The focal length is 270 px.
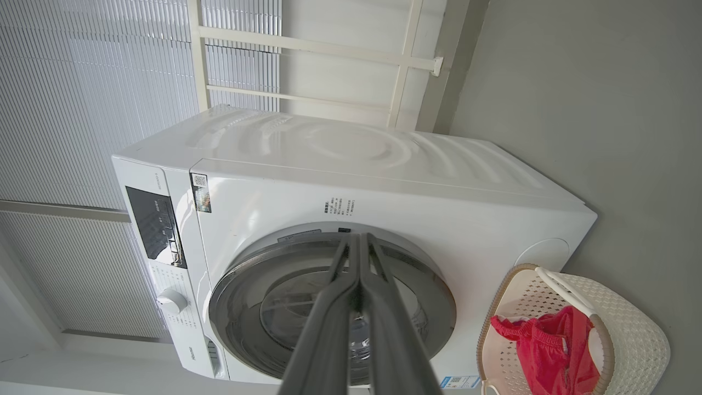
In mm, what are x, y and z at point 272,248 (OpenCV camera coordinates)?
(-128, 47, 443)

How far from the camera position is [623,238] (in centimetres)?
44.5

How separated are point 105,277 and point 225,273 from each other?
80.62 inches

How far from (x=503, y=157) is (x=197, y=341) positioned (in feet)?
3.045

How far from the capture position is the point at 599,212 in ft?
1.624

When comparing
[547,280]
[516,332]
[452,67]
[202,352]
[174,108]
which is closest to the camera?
[547,280]

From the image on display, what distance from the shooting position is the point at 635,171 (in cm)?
43.7

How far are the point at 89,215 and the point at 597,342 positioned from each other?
2.346 meters

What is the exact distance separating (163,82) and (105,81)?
0.301 m

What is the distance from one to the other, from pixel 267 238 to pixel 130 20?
1462mm

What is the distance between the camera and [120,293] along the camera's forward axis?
74.45 inches

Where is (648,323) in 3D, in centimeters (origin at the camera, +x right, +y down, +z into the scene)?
(42.3, 14.7, 35.8)

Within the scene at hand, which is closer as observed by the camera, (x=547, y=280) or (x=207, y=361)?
(x=547, y=280)

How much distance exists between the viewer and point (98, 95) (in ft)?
4.324

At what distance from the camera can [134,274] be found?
1830mm

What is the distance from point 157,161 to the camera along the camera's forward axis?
0.407 meters

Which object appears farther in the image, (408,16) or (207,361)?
(408,16)

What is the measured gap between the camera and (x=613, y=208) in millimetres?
470

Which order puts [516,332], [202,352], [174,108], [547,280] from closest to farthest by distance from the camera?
[547,280] < [516,332] < [202,352] < [174,108]

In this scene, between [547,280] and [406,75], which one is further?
[406,75]

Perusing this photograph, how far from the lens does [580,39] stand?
0.568 meters

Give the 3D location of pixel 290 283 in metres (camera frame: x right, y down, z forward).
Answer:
(-0.116, 0.122, 0.520)

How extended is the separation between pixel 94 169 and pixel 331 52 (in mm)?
1487
